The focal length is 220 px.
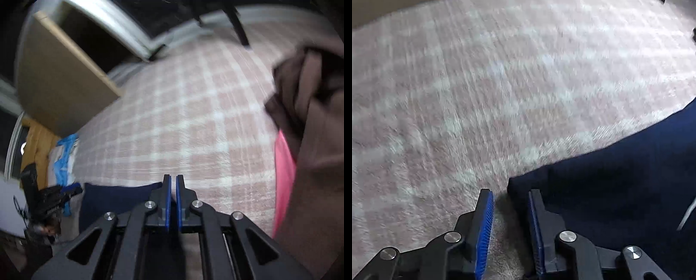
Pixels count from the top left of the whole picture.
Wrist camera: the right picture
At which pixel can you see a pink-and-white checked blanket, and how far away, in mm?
(501, 84), 149 mm

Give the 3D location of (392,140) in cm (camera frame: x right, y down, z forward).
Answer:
(-8.7, 0.1, 12.3)

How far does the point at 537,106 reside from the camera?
149 mm

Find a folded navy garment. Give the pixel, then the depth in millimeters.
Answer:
[637, 185], 127 millimeters

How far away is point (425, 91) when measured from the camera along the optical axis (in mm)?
138

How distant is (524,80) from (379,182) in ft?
0.404

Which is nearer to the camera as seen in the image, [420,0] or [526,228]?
[526,228]

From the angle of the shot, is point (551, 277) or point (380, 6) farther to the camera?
point (380, 6)

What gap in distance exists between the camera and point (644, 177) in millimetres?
129

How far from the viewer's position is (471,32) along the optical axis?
16.1 centimetres

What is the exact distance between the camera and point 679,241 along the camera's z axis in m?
0.109

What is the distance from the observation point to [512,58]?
15.8 centimetres

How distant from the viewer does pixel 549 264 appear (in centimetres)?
6.8

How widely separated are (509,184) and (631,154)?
0.271ft

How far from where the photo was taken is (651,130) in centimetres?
14.4

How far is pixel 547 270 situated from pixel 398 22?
21.7cm

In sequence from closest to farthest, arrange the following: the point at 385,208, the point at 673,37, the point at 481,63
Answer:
the point at 385,208 < the point at 481,63 < the point at 673,37

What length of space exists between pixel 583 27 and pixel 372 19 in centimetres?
21.9

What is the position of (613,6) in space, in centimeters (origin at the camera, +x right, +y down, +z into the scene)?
(11.3, -16.5, 21.3)
